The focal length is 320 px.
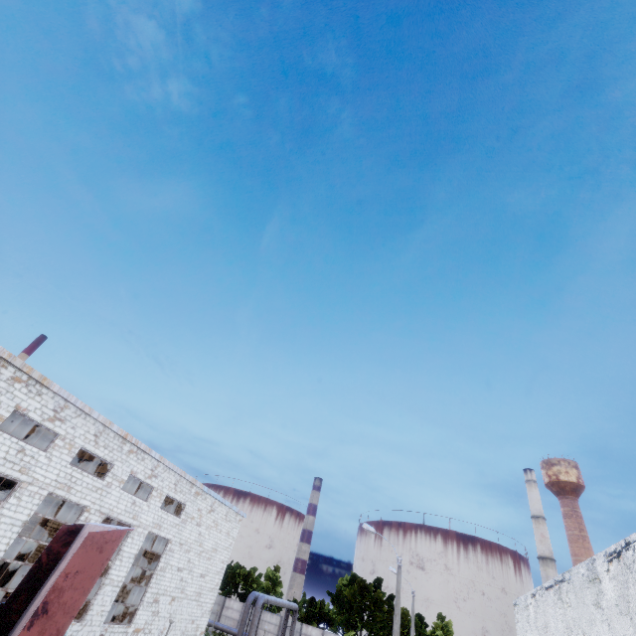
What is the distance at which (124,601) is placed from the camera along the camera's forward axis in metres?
24.1

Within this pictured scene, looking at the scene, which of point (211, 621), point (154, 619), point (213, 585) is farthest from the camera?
point (211, 621)

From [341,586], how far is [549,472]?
2164 inches

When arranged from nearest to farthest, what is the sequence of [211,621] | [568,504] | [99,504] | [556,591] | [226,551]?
1. [556,591]
2. [99,504]
3. [226,551]
4. [211,621]
5. [568,504]

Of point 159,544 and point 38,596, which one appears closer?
point 38,596

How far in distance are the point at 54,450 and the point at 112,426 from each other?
10.8ft

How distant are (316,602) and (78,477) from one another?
4111 cm

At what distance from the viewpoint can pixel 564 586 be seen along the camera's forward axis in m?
9.01

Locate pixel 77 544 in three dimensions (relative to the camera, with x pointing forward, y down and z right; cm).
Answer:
(514, 365, -390)

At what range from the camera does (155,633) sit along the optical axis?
79.0ft

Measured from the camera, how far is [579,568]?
26.5 ft

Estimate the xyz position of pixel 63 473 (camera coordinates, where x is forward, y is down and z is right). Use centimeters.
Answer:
(1819, 889, -1458)

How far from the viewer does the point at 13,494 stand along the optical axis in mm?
16047

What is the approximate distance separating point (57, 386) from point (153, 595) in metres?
18.3

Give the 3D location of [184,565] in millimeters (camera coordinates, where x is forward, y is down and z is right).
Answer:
(26922, 20991, -11316)

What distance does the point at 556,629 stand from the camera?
963 cm

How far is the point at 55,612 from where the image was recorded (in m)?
3.12

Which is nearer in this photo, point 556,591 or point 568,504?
point 556,591

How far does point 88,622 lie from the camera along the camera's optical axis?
19.5 meters

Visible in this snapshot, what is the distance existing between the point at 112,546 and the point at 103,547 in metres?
0.09

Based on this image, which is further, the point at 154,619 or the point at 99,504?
the point at 154,619

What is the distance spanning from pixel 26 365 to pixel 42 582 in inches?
616

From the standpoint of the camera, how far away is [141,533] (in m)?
23.0
